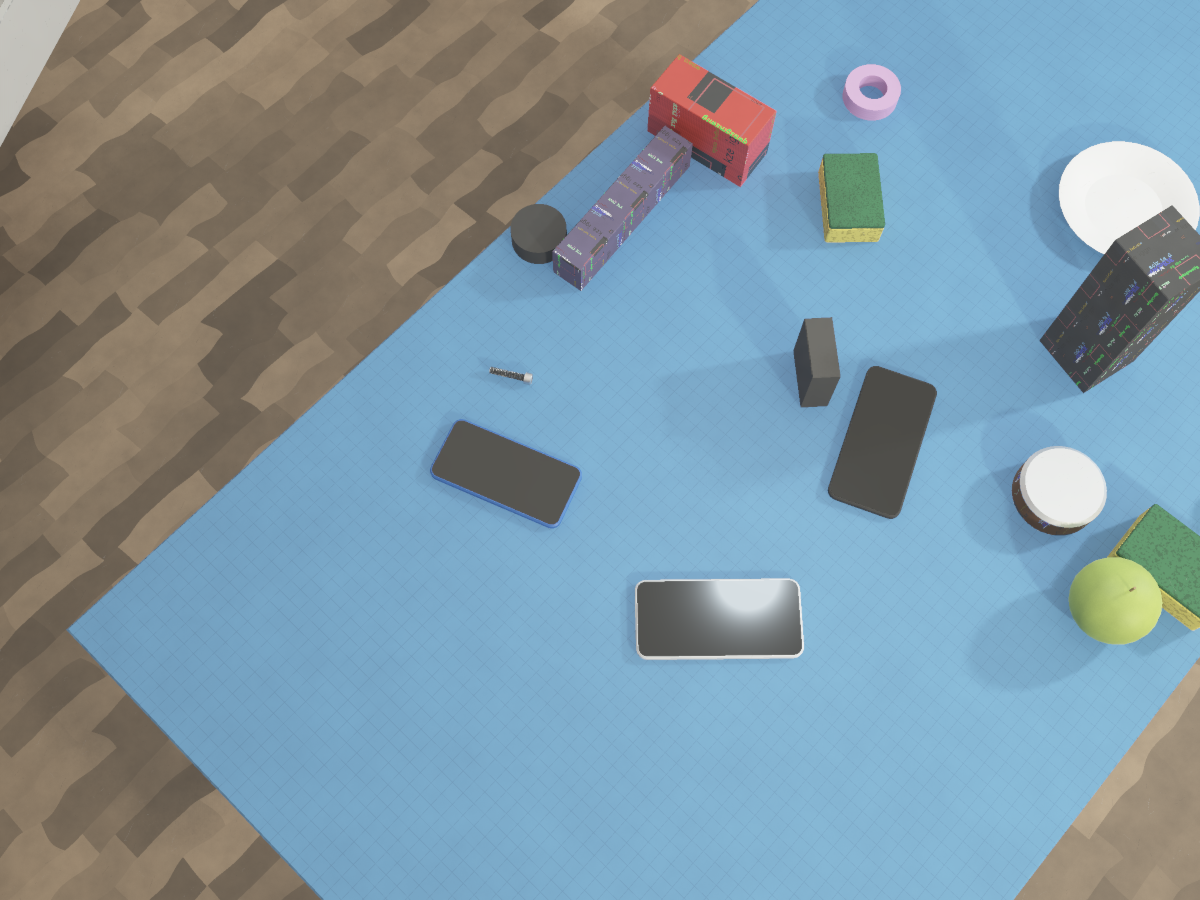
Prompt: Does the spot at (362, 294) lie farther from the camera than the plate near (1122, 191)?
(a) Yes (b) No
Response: a

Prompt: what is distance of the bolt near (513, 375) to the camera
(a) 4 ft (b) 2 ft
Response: a

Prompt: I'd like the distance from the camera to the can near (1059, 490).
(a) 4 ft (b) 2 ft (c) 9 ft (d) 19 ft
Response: a

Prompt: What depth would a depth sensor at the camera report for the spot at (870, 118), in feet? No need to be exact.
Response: 5 ft

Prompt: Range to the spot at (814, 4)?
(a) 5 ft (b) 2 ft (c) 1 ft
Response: a

